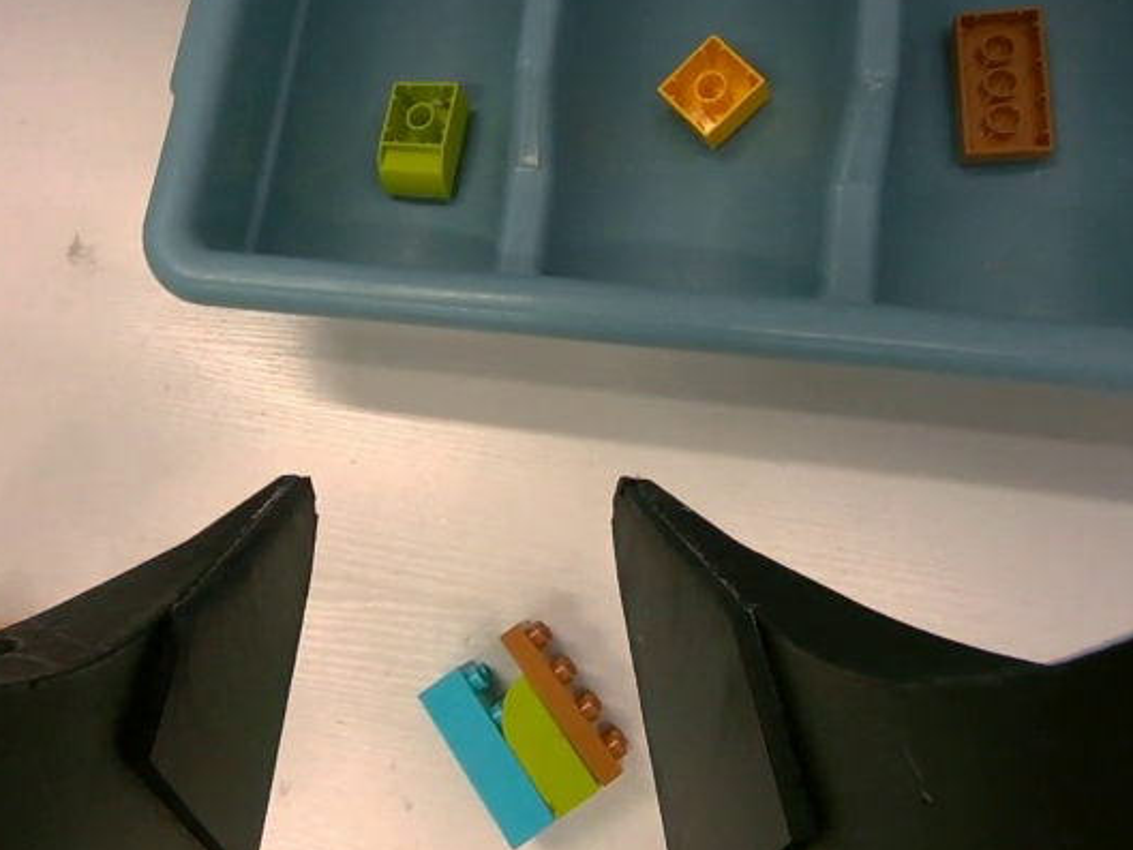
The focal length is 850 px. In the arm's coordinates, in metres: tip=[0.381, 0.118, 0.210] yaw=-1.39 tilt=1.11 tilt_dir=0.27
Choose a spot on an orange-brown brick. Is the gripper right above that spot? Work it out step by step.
Orange-brown brick: at (1005, 80)
Going straight down, the gripper lands at: (556, 549)
Gap right in the picture ~ 0.191 m
Gap up in the picture ~ 0.186 m
Picture right, in the arm's axes = (cos(yaw), sin(yaw)) = (cos(-1.39), sin(-1.39)) = (0.180, -0.984)
Picture up, in the arm's axes = (-sin(yaw), cos(yaw)) = (0.984, 0.180)
Move = gap right * picture right + gap up * picture up = 0.191 * (0.180, -0.984) + 0.186 * (0.984, 0.180) = (0.217, -0.154) m
Goal = tip + move = (0.381, 0.118) + (0.217, -0.154) = (0.598, -0.036) m
Distance to move = sqrt(0.217**2 + (-0.154)**2) = 0.266 m
Lined up (within 0.02 m)? 0.266 >= 0.02, so no
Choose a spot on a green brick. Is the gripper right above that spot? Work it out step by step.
Green brick: at (423, 140)
Going straight down, the gripper lands at: (556, 549)
Gap right in the picture ~ -0.052 m
Gap up in the picture ~ 0.179 m
Picture right, in the arm's axes = (cos(yaw), sin(yaw)) = (cos(-1.39), sin(-1.39)) = (0.180, -0.984)
Picture up, in the arm's axes = (-sin(yaw), cos(yaw)) = (0.984, 0.180)
Move = gap right * picture right + gap up * picture up = -0.052 * (0.180, -0.984) + 0.179 * (0.984, 0.180) = (0.167, 0.083) m
Goal = tip + move = (0.381, 0.118) + (0.167, 0.083) = (0.548, 0.201) m
Distance to move = sqrt(0.167**2 + 0.083**2) = 0.186 m
Lined up (within 0.02 m)? 0.186 >= 0.02, so no
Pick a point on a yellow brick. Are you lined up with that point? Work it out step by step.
Yellow brick: at (714, 88)
Going straight down, the gripper lands at: (556, 549)
Gap right in the picture ~ 0.075 m
Gap up in the picture ~ 0.191 m
Picture right, in the arm's axes = (cos(yaw), sin(yaw)) = (cos(-1.39), sin(-1.39)) = (0.180, -0.984)
Picture up, in the arm's axes = (-sin(yaw), cos(yaw)) = (0.984, 0.180)
Move = gap right * picture right + gap up * picture up = 0.075 * (0.180, -0.984) + 0.191 * (0.984, 0.180) = (0.201, -0.039) m
Goal = tip + move = (0.381, 0.118) + (0.201, -0.039) = (0.582, 0.079) m
Distance to move = sqrt(0.201**2 + (-0.039)**2) = 0.205 m
Lined up (within 0.02 m)? 0.205 >= 0.02, so no
